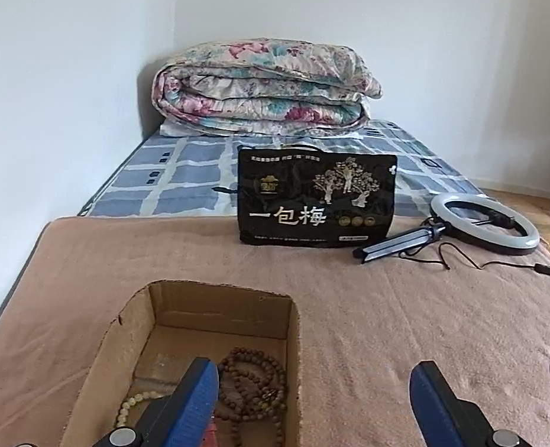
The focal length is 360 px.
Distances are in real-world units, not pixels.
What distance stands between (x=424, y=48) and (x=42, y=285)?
5.756 feet

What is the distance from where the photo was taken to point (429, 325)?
418mm

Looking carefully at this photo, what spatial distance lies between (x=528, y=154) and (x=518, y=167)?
108mm

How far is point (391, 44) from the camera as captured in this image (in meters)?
1.50

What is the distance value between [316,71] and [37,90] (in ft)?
2.71

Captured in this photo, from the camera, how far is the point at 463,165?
181.6cm

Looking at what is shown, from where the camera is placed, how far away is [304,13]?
1.43 metres

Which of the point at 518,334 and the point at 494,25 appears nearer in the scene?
the point at 518,334

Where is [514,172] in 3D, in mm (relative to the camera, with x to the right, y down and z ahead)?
(1414, -349, 1833)

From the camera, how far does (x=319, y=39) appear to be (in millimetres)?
1492

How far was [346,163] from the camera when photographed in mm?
519

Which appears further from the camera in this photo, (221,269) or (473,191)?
(473,191)

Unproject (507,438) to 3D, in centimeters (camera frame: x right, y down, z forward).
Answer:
(5.4, 4.9, 6.2)

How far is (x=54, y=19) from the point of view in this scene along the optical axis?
488mm

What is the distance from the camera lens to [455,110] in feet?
5.46

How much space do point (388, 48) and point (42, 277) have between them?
1.63 metres

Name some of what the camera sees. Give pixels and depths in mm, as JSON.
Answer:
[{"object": "folded quilt", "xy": [266, 86], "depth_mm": 1128}, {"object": "cardboard box", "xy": [115, 349], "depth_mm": 308}]

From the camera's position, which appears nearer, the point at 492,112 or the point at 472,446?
the point at 472,446
